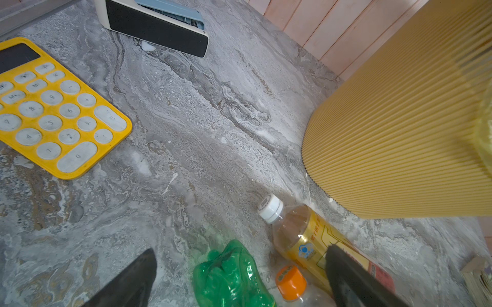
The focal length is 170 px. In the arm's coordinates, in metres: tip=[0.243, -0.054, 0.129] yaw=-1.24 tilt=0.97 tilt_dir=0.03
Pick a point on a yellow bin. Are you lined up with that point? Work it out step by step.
Yellow bin: at (390, 156)
Going straight down, the gripper lands at: (196, 252)
Error right in the picture ~ 0.188 m
Error up in the picture ~ 0.092 m
Picture right, in the arm's axes = (cos(yaw), sin(yaw)) = (cos(-1.24), sin(-1.24)) = (0.325, -0.946)
Picture up, in the arm's axes = (-sin(yaw), cos(yaw)) = (0.946, 0.325)
Move = error right * picture right + error up * picture up = 0.188 * (0.325, -0.946) + 0.092 * (0.946, 0.325) = (0.148, -0.148) m
Goal = tip + move = (0.243, -0.054) + (0.148, -0.148) = (0.391, -0.202) m
Distance to move = sqrt(0.148**2 + (-0.148)**2) = 0.209 m
Lined up (within 0.02 m)? 0.209 >= 0.02, so no
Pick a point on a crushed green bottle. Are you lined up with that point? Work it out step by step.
Crushed green bottle: at (228, 284)
Going straight down, the gripper lands at: (196, 252)
Error right in the picture ~ 0.020 m
Error up in the picture ~ -0.023 m
Picture right, in the arm's axes = (cos(yaw), sin(yaw)) = (cos(-1.24), sin(-1.24)) = (0.325, -0.946)
Picture up, in the arm's axes = (-sin(yaw), cos(yaw)) = (0.946, 0.325)
Move = error right * picture right + error up * picture up = 0.020 * (0.325, -0.946) + (-0.023) * (0.946, 0.325) = (-0.015, -0.026) m
Goal = tip + move = (0.243, -0.054) + (-0.015, -0.026) = (0.228, -0.080) m
Distance to move = sqrt((-0.015)**2 + (-0.026)**2) = 0.030 m
Lined up (within 0.02 m)? 0.030 >= 0.02, so no
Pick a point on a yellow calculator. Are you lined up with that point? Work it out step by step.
Yellow calculator: at (60, 124)
Going straight down, the gripper lands at: (196, 252)
Error right in the picture ~ -0.150 m
Error up in the picture ~ 0.111 m
Picture right, in the arm's axes = (cos(yaw), sin(yaw)) = (cos(-1.24), sin(-1.24)) = (0.325, -0.946)
Picture up, in the arm's axes = (-sin(yaw), cos(yaw)) = (0.946, 0.325)
Move = error right * picture right + error up * picture up = -0.150 * (0.325, -0.946) + 0.111 * (0.946, 0.325) = (0.056, 0.178) m
Goal = tip + move = (0.243, -0.054) + (0.056, 0.178) = (0.299, 0.124) m
Distance to move = sqrt(0.056**2 + 0.178**2) = 0.187 m
Lined up (within 0.02 m)? 0.187 >= 0.02, so no
